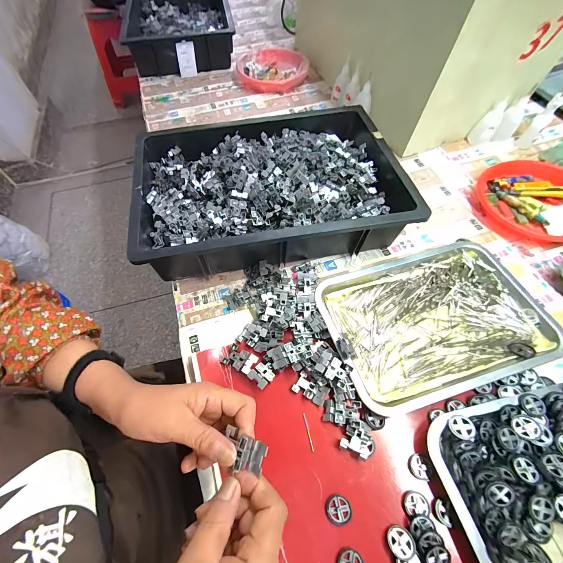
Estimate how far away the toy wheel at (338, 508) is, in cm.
29.9
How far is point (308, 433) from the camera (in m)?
0.334
